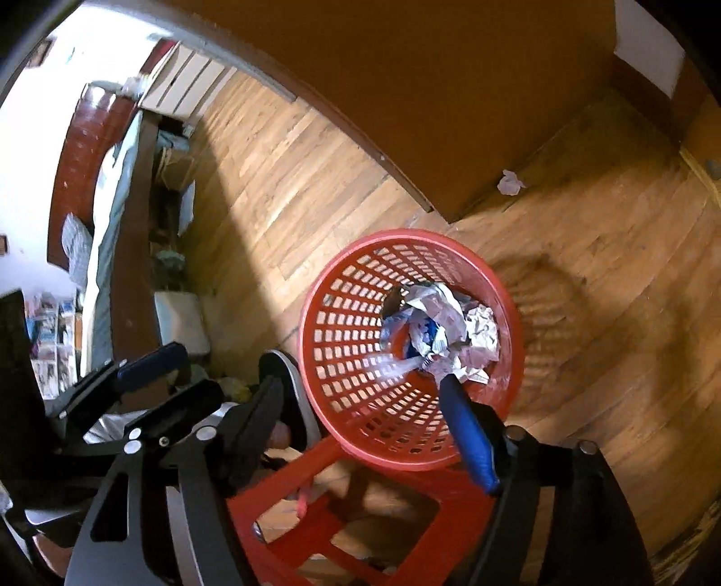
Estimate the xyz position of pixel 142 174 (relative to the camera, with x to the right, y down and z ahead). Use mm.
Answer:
(-895, -550, 768)

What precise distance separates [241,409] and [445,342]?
340 mm

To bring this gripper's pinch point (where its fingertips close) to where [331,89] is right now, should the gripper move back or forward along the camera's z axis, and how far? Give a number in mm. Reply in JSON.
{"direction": "forward", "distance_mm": 45}

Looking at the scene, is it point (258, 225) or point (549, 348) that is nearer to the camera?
point (549, 348)

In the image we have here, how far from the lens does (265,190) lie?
779mm

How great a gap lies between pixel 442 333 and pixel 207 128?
1.682 m

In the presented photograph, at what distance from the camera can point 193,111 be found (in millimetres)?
1190

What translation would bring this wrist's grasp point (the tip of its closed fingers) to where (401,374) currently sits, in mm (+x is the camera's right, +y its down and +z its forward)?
(69, 76, 337)

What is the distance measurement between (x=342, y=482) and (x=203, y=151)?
158.9cm

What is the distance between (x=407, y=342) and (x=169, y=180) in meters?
1.538

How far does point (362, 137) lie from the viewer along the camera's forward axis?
0.814ft

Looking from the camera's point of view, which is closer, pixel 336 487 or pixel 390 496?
pixel 390 496

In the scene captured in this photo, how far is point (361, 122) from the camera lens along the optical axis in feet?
0.719

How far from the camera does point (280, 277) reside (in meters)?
0.713

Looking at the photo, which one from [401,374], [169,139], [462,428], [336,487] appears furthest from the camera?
[169,139]

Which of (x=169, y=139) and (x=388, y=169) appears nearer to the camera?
(x=388, y=169)

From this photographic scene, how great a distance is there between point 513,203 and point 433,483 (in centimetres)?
48.1

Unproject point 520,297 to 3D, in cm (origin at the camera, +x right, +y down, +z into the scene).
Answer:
(26.9, -2.0, 41.3)

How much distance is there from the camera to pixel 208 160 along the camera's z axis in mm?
1071

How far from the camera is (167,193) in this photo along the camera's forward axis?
1198 millimetres

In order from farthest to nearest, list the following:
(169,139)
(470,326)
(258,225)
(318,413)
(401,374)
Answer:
(169,139)
(258,225)
(401,374)
(470,326)
(318,413)

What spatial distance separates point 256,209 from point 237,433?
853 mm

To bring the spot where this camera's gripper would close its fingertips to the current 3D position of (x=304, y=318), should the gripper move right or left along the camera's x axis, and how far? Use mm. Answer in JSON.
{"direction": "left", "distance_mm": 70}

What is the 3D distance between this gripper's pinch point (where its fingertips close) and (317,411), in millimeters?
217

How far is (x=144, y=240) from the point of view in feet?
2.245

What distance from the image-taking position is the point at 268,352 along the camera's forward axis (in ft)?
2.232

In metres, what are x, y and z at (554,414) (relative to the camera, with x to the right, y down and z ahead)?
(0.332, 0.181, 0.365)
